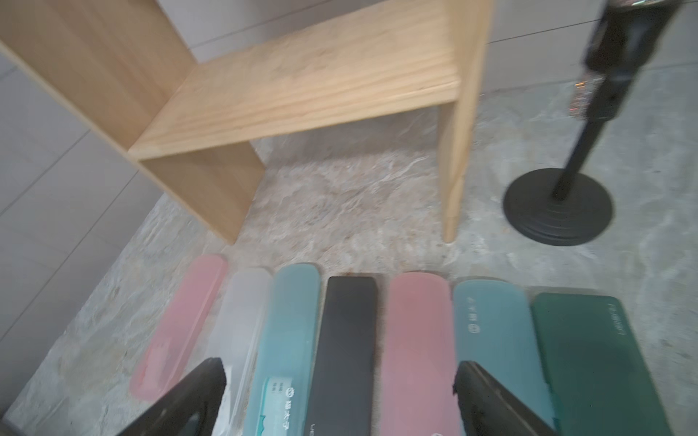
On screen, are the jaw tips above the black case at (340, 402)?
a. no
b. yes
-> b
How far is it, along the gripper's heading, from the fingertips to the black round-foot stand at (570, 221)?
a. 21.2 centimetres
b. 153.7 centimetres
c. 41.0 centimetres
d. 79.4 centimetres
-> a
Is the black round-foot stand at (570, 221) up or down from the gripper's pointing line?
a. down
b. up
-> a
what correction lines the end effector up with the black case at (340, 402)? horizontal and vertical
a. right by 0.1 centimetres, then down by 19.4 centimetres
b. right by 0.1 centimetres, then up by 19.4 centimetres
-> a
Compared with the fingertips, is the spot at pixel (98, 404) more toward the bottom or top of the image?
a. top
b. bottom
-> b
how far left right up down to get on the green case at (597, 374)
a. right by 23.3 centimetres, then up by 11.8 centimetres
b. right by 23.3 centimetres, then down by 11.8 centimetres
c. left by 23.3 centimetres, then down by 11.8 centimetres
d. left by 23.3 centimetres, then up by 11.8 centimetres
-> b
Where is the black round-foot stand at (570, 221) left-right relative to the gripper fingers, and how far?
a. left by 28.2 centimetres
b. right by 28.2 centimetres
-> b
